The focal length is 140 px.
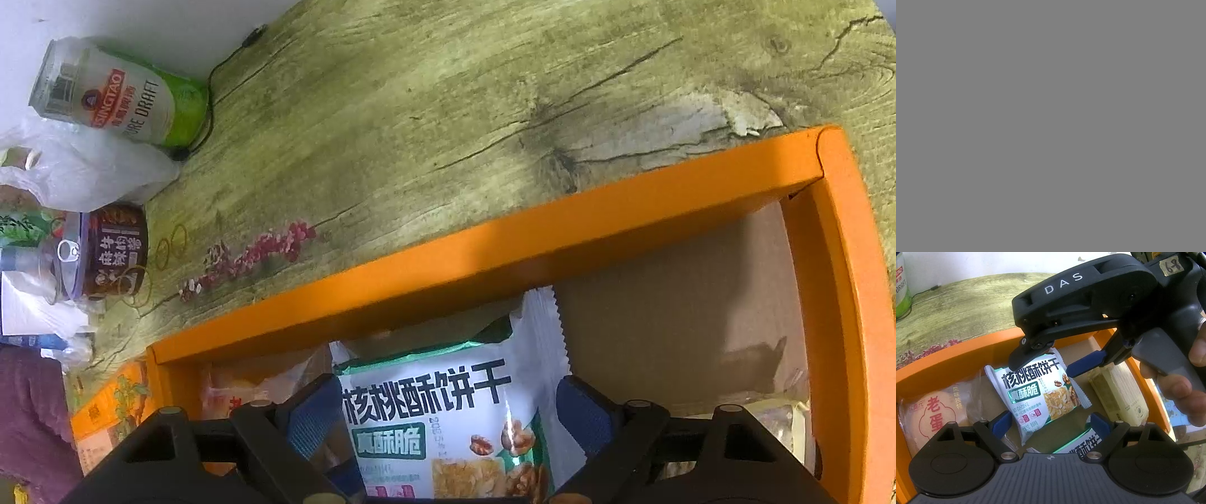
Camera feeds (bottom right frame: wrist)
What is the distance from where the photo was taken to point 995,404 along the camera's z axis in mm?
169

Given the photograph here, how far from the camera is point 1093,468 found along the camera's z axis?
50 millimetres

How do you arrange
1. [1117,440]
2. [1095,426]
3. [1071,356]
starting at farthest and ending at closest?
[1071,356] > [1095,426] > [1117,440]

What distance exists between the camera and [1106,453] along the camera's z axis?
0.199 ft

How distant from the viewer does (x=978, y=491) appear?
34 millimetres

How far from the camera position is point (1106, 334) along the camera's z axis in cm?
25.2

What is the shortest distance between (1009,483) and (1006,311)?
0.845 ft

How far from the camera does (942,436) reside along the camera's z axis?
0.068 metres

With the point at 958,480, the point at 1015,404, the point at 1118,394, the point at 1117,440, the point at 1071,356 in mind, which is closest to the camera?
the point at 958,480

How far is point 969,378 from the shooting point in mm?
169

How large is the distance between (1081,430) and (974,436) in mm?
145

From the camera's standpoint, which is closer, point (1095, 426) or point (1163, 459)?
point (1163, 459)

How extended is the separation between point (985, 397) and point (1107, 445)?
0.498ft

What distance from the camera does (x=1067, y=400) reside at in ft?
0.618

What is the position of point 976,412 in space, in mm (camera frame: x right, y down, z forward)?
(-90, 41, 156)

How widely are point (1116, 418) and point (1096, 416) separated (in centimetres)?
10.5

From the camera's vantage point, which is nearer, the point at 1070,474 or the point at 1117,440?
the point at 1070,474

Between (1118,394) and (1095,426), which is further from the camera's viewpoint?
(1118,394)

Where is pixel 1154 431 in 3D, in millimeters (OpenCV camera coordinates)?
(69, 35, 74)

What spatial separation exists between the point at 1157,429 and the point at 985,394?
18.1 centimetres

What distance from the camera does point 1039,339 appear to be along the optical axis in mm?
98

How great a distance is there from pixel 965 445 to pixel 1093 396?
0.195m

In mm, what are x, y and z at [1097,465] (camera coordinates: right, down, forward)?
(20, 37, 51)
